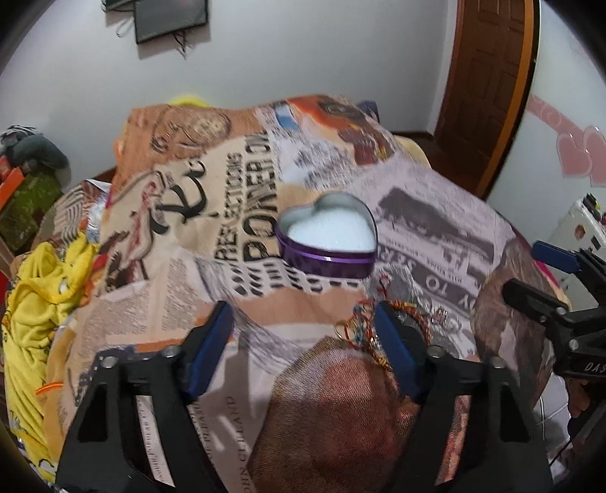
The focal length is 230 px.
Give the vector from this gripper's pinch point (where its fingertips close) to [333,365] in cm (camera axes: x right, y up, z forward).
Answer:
(1.9, -4.5, 0.7)

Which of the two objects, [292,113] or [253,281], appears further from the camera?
[292,113]

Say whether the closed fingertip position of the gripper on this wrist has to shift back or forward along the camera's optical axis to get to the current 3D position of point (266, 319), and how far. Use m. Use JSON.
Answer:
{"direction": "forward", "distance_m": 0.027}

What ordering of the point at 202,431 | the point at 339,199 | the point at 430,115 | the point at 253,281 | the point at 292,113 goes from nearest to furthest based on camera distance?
the point at 202,431
the point at 253,281
the point at 339,199
the point at 292,113
the point at 430,115

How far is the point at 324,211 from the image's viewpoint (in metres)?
0.257

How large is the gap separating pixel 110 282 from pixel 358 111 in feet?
2.538

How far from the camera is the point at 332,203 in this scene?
25.9 centimetres

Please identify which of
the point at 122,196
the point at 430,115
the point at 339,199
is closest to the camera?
the point at 339,199

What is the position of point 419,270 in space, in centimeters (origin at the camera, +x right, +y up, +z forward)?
(11.4, -2.6, 21.1)

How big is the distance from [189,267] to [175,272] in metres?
0.013

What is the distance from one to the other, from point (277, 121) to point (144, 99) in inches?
37.66

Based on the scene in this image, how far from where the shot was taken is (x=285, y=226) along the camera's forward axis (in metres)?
0.232

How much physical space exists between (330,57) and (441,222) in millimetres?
1430

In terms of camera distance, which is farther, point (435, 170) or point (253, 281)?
point (435, 170)

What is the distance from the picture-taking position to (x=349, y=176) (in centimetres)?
34.1

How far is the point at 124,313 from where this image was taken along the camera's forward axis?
0.136 meters

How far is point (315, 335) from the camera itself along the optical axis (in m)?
0.154

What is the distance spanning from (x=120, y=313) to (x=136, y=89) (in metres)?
1.375

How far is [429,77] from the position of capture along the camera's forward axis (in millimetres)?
1399

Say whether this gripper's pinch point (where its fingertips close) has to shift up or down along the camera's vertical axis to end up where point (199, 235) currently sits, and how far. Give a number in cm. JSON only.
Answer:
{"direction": "up", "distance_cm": 4.4}

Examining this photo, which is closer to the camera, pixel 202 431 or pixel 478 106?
pixel 202 431

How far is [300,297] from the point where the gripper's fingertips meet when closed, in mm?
60

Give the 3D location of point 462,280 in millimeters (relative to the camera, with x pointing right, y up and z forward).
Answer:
(162, -37, 197)

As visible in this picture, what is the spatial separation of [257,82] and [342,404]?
1.466 m

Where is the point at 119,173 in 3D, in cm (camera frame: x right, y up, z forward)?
(-44.6, 17.2, 41.2)

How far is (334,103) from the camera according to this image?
0.670 meters

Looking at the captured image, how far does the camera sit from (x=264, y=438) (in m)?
0.101
